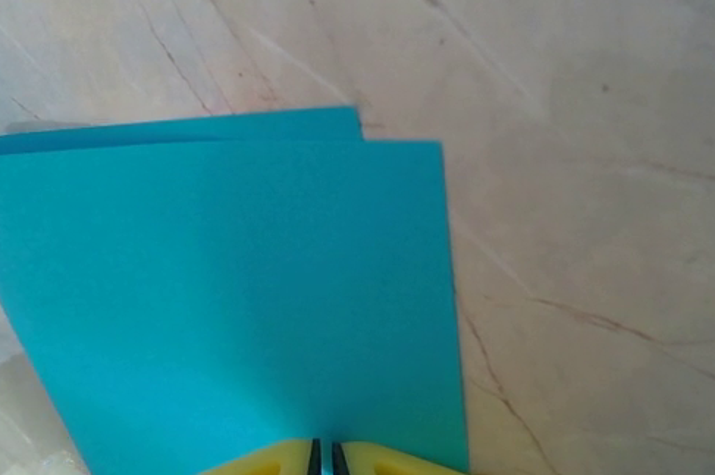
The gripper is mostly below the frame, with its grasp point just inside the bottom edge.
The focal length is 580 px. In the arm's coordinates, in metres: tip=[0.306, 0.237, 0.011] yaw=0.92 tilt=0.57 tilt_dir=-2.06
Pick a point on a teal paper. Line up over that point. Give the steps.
Teal paper: at (215, 299)
Spot straight below the gripper: (330, 468)
Offset right in the image ≈ -0.020 m
Offset up in the image ≈ 0.026 m
Image right, in the arm's axes = (cos(yaw), sin(yaw)) = (cos(0.92), sin(0.92)) = (0.606, 0.796)
Image up, in the arm's axes = (-sin(yaw), cos(yaw)) = (-0.796, 0.606)
Move = offset right × image right + offset up × image up = -0.020 × (0.606, 0.796) + 0.026 × (-0.796, 0.606) = (-0.033, 0.000) m
Target = tip + move = (0.306, 0.237) + (-0.033, 0.000) = (0.273, 0.237) m
Distance to move = √((-0.033)² + 0.000²) = 0.033 m
Lined up already (within 0.02 m)? 0.033 ≥ 0.02, so no
